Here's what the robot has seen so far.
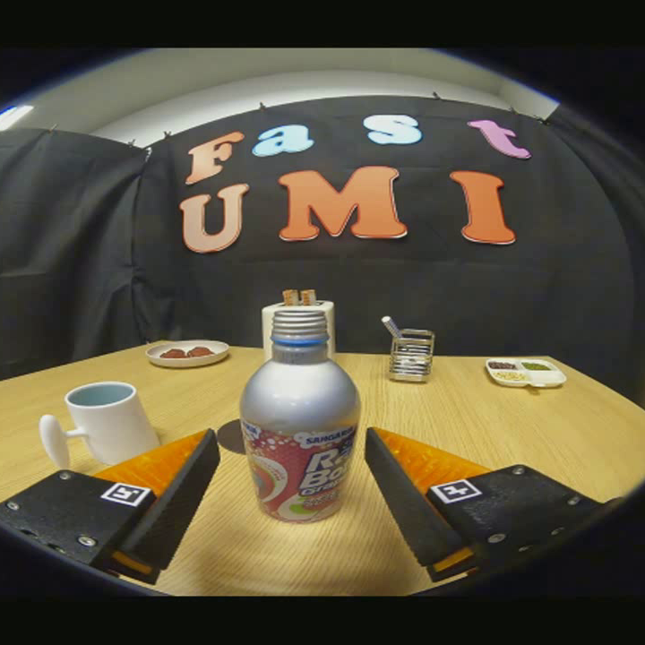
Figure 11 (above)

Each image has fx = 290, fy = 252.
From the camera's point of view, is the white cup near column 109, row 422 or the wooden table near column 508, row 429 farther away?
the wooden table
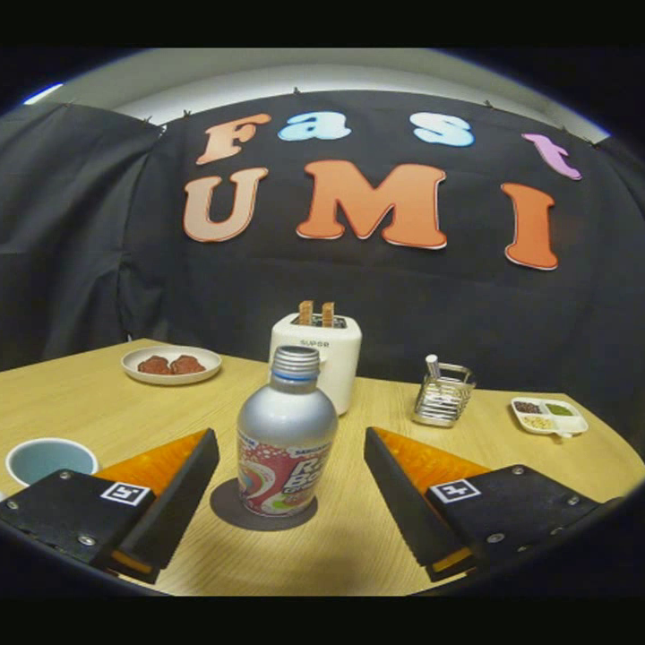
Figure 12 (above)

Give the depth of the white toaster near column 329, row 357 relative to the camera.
around 41.1 cm
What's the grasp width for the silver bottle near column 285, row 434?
around 6.7 cm
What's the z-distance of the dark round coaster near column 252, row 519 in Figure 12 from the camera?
around 21.5 cm
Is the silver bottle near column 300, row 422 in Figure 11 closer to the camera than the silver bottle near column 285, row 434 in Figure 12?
yes
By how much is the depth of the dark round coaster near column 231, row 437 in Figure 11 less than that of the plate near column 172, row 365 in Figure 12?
25.3 cm
